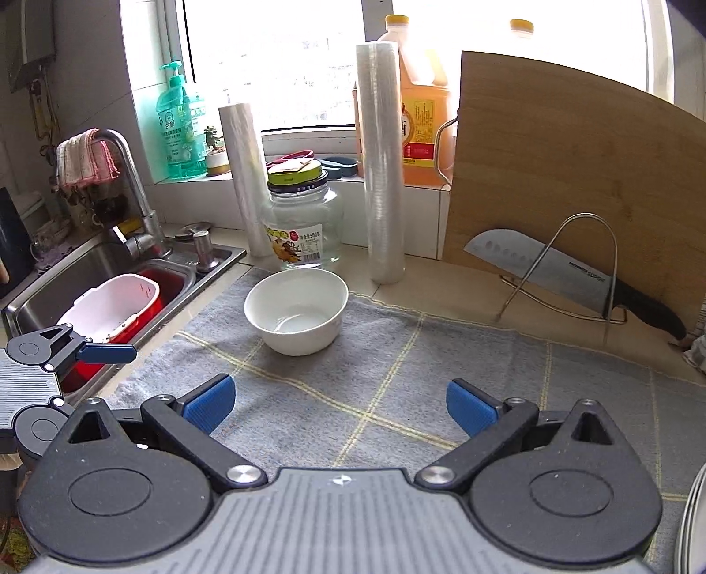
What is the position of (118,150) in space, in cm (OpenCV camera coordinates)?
(-40.4, -27.7, 44.4)

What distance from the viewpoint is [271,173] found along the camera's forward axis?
39.2 cm

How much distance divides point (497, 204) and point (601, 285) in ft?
0.476

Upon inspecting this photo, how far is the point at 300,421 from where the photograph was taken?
27.6 cm

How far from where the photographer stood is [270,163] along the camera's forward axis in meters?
0.576

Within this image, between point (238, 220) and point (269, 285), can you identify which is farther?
point (238, 220)

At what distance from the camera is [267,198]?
431mm

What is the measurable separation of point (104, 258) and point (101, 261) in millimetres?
14

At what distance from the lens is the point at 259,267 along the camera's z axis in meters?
0.495

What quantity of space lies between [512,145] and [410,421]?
0.293 meters

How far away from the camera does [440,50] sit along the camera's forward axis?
32.7cm

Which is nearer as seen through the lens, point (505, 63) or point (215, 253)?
point (505, 63)

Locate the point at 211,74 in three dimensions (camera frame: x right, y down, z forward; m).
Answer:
(-0.303, -0.532, 0.584)

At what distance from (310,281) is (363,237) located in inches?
6.44

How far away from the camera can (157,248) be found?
1.885 feet

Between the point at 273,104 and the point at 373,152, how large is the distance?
39.6 cm

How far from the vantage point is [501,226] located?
1.031 ft

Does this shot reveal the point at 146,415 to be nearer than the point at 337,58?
Yes

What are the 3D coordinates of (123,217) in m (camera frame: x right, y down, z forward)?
(-0.618, -0.245, 0.761)

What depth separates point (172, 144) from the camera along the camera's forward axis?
60.3 cm

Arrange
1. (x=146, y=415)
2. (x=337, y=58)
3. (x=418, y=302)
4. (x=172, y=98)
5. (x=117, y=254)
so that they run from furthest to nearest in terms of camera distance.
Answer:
(x=117, y=254) > (x=172, y=98) > (x=337, y=58) > (x=418, y=302) > (x=146, y=415)

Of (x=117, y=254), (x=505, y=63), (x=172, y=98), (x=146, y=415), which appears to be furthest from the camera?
(x=117, y=254)

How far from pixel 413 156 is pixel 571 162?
206 mm
